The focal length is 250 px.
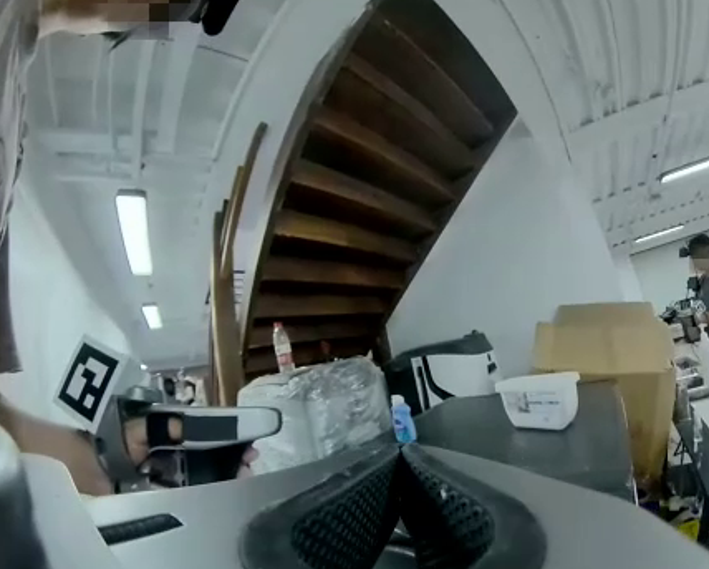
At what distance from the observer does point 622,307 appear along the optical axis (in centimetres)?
88.4

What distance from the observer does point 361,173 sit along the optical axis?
1.42 meters

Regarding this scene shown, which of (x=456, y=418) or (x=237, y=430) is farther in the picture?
(x=456, y=418)

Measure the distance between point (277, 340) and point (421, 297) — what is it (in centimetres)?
127.0

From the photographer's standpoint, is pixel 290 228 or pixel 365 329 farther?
pixel 365 329

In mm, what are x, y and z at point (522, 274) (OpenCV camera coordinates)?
(1110, -98, 1448)

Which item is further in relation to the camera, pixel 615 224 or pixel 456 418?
pixel 615 224

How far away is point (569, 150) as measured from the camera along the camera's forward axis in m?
1.54

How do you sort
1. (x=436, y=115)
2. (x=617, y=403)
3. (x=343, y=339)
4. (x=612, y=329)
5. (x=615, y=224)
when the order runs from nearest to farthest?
(x=617, y=403), (x=612, y=329), (x=436, y=115), (x=343, y=339), (x=615, y=224)

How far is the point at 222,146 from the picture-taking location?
134.2 cm

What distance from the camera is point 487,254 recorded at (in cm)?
161.9

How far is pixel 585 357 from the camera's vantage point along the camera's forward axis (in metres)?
0.67

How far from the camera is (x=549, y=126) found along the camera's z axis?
134.9cm

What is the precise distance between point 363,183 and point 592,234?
1.70 meters

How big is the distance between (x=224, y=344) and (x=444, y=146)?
6.208ft

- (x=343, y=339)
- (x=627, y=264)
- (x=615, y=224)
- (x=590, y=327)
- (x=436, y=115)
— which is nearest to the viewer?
(x=590, y=327)

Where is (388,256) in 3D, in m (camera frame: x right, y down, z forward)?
(0.239, -0.205, 1.790)

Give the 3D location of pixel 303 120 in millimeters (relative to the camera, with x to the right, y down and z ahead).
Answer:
(-226, -688, 994)

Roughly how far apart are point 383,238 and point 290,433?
4.457ft

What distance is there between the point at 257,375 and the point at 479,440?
169.5 centimetres

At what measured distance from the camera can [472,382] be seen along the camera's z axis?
3.906ft

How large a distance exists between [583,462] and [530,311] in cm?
146.2

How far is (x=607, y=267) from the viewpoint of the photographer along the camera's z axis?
1.35m
